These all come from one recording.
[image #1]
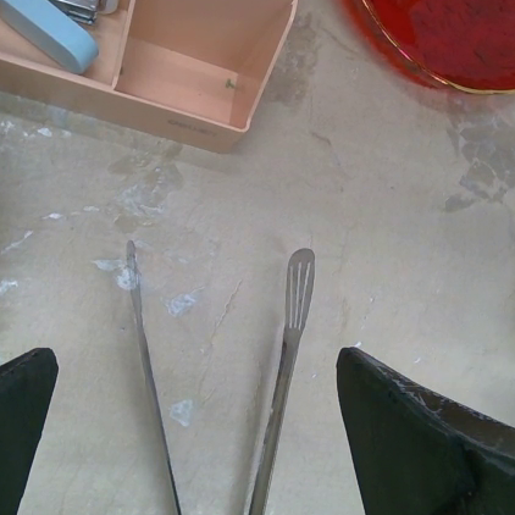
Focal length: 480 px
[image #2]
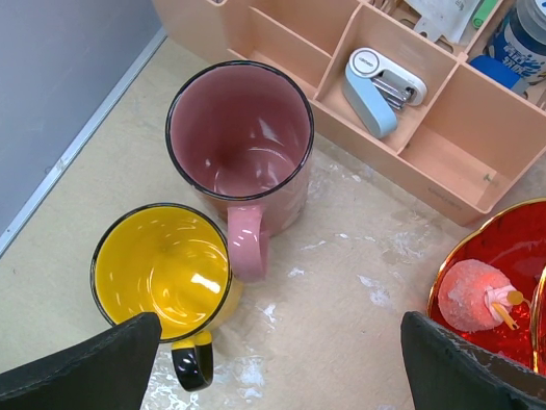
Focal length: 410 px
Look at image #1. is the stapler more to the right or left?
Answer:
Left.
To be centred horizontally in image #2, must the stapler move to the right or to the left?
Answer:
Left.
